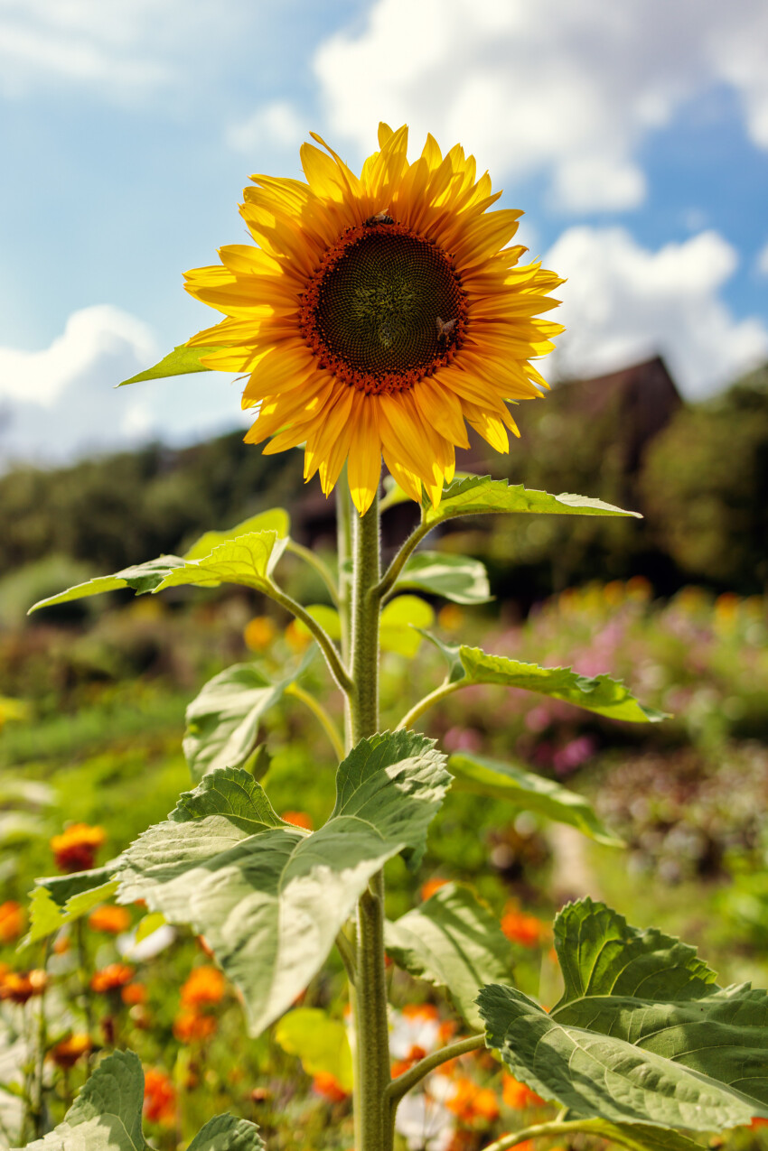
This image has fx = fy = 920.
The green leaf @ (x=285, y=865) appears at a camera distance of 0.46 metres.
